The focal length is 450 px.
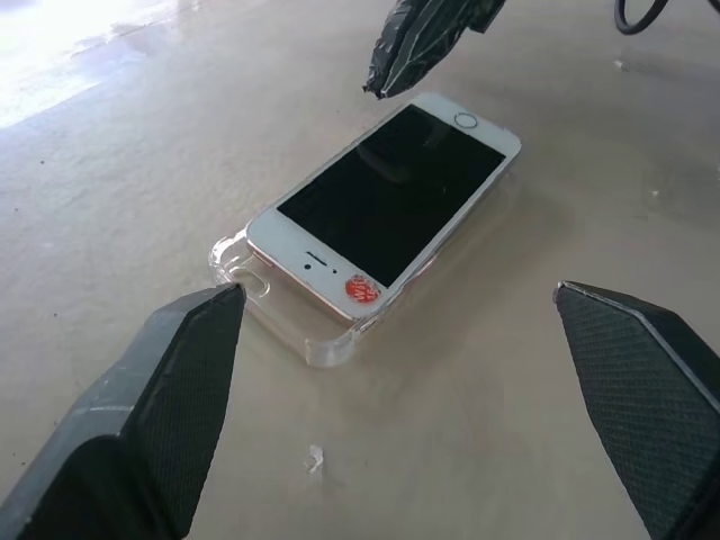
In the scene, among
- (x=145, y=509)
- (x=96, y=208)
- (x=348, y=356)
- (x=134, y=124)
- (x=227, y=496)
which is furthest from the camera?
(x=134, y=124)

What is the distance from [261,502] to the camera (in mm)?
107

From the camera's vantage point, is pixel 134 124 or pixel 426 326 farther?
pixel 134 124

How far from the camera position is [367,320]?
5.53 inches

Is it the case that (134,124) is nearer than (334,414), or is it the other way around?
(334,414)

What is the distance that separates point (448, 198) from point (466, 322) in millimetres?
52

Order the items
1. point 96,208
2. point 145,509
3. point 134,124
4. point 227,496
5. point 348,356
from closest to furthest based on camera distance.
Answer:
point 145,509 < point 227,496 < point 348,356 < point 96,208 < point 134,124

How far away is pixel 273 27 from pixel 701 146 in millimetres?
257

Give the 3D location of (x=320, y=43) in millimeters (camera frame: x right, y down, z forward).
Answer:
(-25, -142, 273)

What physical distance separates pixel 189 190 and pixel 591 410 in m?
0.158

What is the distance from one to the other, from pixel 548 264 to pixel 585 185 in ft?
0.198

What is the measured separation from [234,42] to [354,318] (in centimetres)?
21.1

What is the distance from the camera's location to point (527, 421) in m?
0.124

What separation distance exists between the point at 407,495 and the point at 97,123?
205 mm

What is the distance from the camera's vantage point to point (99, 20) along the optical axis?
0.260 m

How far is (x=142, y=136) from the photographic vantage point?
0.200m

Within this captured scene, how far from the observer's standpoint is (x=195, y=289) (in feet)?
0.477

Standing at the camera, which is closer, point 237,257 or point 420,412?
point 420,412

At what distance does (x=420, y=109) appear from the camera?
197 millimetres

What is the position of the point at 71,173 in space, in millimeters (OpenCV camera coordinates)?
(-118, -40, 178)

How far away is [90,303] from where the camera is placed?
0.452 ft

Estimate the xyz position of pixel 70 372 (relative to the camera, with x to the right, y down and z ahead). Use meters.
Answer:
(-0.081, 0.028, 0.122)

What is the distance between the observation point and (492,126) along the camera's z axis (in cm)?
19.6
